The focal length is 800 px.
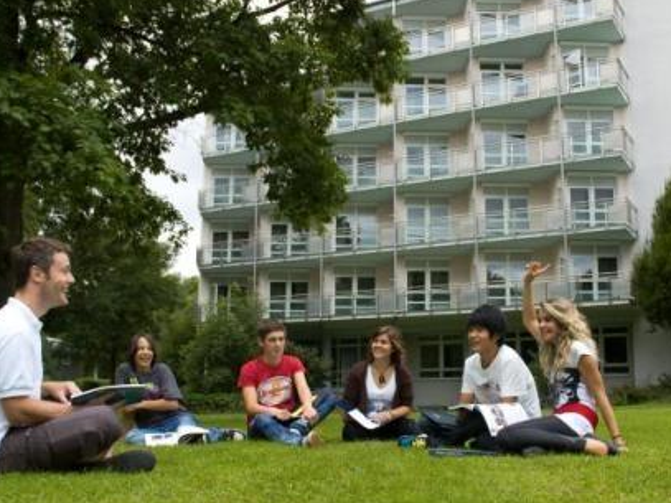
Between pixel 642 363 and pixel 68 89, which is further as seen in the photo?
pixel 642 363

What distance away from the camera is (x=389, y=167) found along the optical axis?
118ft

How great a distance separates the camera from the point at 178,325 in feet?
122

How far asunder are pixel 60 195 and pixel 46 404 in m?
8.22

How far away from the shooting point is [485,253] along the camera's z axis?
33.3 m

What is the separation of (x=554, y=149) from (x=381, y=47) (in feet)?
57.1

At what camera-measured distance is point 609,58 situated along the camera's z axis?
108 ft

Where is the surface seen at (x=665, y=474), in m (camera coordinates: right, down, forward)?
(2.07, 1.40, 4.90)

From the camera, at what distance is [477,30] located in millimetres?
34798

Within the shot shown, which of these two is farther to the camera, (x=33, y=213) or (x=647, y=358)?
(x=647, y=358)

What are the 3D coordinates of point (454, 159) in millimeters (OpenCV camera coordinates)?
(5119, -3975, 34405)

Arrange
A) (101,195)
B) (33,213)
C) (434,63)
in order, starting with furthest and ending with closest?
1. (434,63)
2. (33,213)
3. (101,195)

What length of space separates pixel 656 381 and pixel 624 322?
2810 millimetres

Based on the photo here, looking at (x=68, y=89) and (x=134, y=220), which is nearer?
(x=68, y=89)

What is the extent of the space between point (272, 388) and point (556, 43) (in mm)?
27358

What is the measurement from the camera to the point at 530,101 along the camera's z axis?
32.6 metres

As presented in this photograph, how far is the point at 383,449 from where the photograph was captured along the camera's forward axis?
6.99 m

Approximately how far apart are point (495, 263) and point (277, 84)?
19882 mm

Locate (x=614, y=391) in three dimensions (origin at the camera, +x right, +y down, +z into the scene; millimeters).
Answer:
(10134, 5097, 28578)

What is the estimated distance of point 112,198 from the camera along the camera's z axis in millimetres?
12099

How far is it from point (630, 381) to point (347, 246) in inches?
528

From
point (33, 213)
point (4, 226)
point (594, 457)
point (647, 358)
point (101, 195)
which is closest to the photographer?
point (594, 457)

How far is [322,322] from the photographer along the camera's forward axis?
35.5 meters
